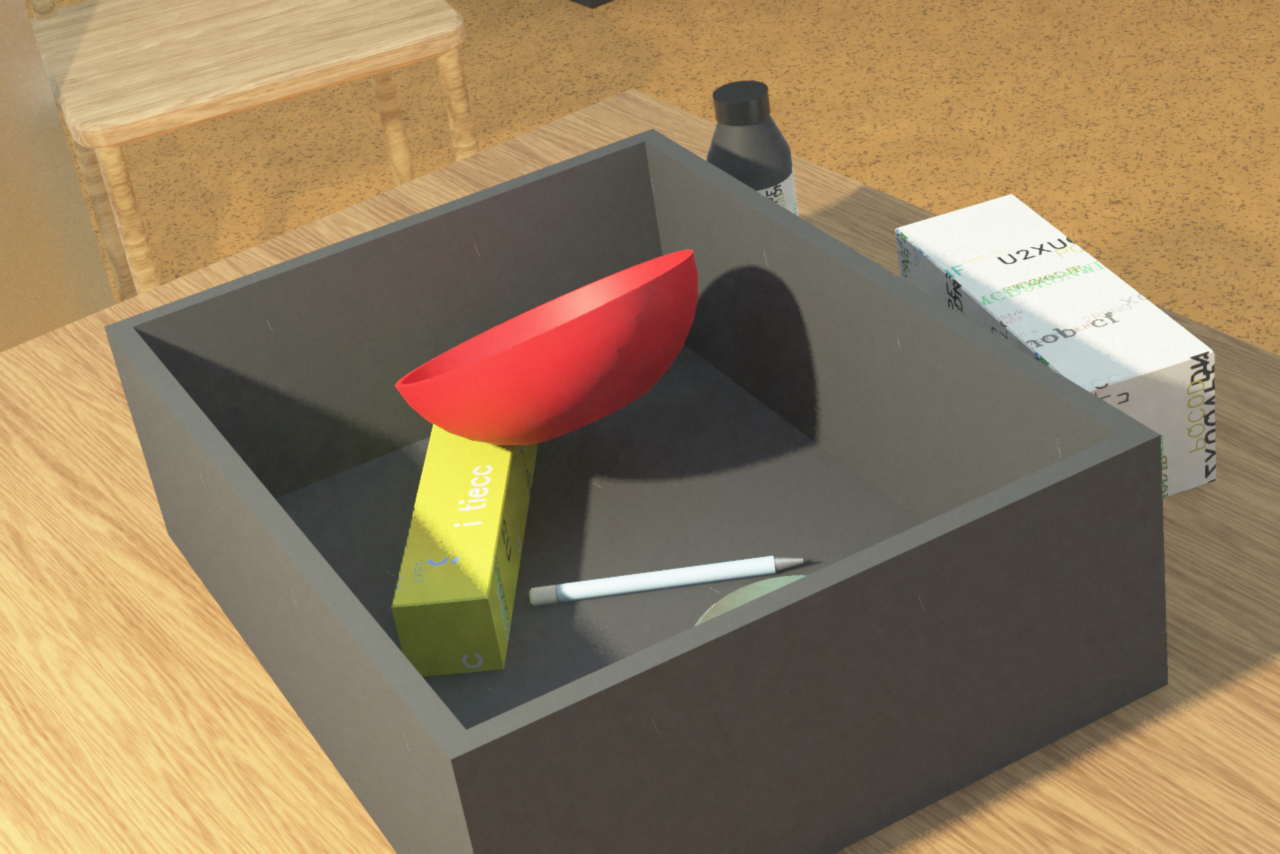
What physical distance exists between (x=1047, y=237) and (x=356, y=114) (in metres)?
2.48

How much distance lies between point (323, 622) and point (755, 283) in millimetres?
334

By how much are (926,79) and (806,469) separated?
7.453ft

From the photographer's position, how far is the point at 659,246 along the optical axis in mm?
1178

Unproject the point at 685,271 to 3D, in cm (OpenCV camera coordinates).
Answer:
(2.1, -7.0, 100.9)

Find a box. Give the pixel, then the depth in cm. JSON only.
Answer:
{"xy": [463, 555], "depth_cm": 98.5}

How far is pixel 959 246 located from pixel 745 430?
14.0 centimetres

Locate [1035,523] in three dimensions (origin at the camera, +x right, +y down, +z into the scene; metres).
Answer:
(0.147, 0.036, 0.832)

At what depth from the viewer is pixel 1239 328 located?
8.317ft

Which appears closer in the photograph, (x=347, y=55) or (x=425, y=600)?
(x=425, y=600)

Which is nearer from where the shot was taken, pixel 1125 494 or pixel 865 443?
pixel 1125 494

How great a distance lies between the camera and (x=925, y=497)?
1014 mm

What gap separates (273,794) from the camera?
93.3cm

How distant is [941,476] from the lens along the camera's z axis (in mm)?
992

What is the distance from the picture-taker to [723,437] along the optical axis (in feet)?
3.65

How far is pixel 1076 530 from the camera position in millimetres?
844

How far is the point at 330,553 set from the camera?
3.529 feet

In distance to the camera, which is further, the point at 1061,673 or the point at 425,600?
the point at 425,600
